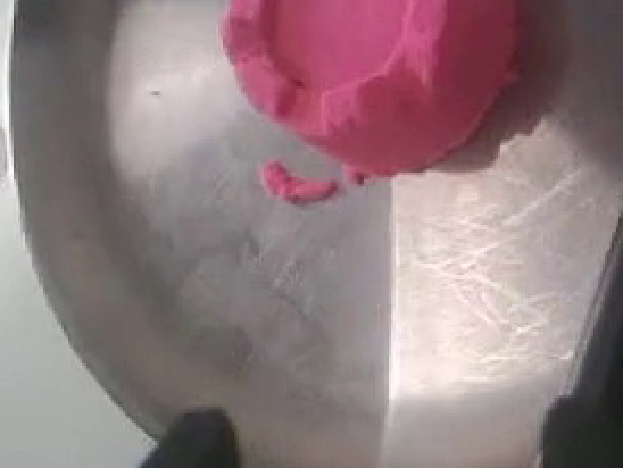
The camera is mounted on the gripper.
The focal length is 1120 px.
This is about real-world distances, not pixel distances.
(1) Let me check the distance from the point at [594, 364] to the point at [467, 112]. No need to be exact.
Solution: 8 cm
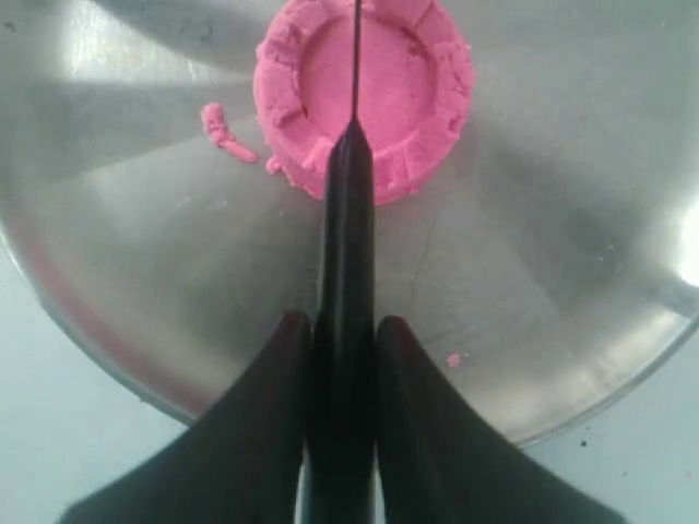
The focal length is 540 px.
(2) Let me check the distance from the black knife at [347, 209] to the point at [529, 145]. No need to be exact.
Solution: 9 cm
